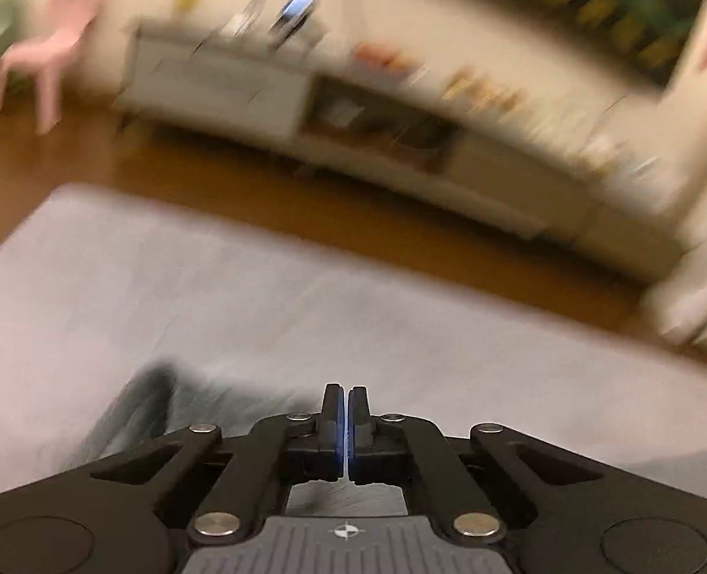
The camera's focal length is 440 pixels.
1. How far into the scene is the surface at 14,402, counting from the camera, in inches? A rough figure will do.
8
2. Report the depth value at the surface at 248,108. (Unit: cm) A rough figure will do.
128
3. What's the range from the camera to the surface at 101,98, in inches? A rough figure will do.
62
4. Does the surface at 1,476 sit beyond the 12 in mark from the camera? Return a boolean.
false
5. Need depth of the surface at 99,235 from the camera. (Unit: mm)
335
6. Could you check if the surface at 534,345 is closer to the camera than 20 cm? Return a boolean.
false
